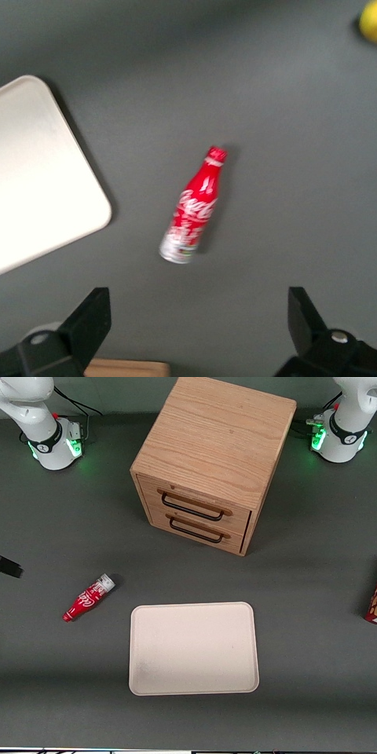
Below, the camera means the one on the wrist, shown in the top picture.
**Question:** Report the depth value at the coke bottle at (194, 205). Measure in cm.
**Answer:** approximately 43.3 cm

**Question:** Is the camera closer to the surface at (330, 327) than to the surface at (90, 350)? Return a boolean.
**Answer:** false

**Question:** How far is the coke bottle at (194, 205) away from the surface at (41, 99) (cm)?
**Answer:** approximately 30.4 cm

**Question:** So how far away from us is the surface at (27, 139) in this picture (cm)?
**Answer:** approximately 52.2 cm

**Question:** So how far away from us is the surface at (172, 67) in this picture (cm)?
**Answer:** approximately 46.0 cm

